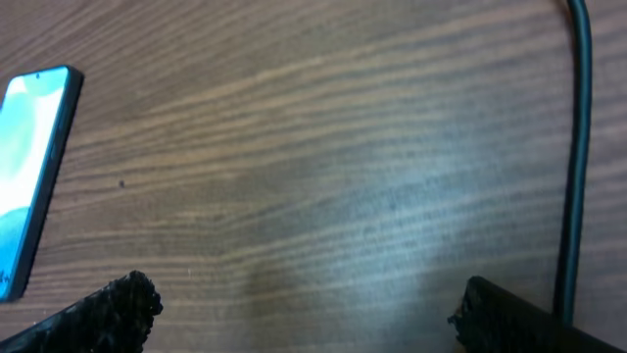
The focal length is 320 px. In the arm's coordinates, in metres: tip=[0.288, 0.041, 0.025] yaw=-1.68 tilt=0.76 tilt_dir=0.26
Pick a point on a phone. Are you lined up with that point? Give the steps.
Phone: pixel (40, 99)
Going straight down, the gripper lands at: (340, 284)
Error right in the picture ~ -0.215 m
Error up in the picture ~ 0.118 m
Picture right, in the arm's axes = (cos(yaw), sin(yaw)) = (cos(-1.68), sin(-1.68)) = (-0.109, -0.994)
Picture up, in the arm's axes = (-sin(yaw), cos(yaw)) = (0.994, -0.109)
Move = error right * picture right + error up * picture up = -0.215 * (-0.109, -0.994) + 0.118 * (0.994, -0.109) = (0.141, 0.201) m
New position = tip + move = (0.288, 0.041) + (0.141, 0.201) = (0.429, 0.242) m
Distance to move = sqrt(0.141**2 + 0.201**2) = 0.246 m
Lined up (within 0.02 m)? 0.246 >= 0.02, so no
